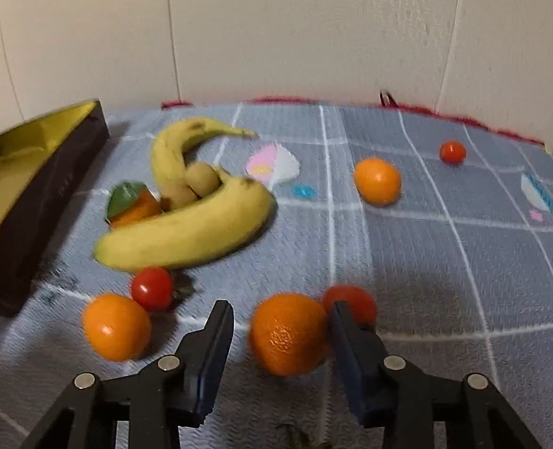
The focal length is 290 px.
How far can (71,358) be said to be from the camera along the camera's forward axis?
126 mm

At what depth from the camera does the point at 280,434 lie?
0.108 m

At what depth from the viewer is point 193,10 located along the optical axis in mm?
301

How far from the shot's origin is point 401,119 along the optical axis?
0.334 m

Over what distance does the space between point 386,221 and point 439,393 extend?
0.159m

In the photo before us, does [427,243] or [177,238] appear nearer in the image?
[177,238]

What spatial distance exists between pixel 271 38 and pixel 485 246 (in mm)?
349

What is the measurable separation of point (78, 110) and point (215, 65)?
201 mm

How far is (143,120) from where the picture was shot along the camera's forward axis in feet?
1.128

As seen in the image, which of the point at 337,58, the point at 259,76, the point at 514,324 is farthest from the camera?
the point at 259,76

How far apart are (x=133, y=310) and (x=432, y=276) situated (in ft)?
0.596

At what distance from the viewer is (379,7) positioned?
0.281 metres

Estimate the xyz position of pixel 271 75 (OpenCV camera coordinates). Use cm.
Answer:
(-0.7, -21.0, 36.7)

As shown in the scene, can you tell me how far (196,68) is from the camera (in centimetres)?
36.3

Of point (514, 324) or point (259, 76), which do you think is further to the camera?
point (259, 76)

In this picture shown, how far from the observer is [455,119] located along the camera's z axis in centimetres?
35.4

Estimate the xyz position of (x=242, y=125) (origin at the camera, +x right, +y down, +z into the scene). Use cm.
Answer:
(-3.9, -11.4, 31.9)

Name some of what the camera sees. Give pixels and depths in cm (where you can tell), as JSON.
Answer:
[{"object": "small tomato", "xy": [452, 151], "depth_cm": 26.2}, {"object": "cherry tomato", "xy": [152, 289], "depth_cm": 14.3}, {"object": "leafed tangerine", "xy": [136, 208], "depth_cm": 16.9}, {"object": "bench", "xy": [499, 260], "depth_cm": 18.0}, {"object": "orange", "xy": [289, 335], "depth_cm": 11.0}, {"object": "red tomato", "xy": [353, 302]}]
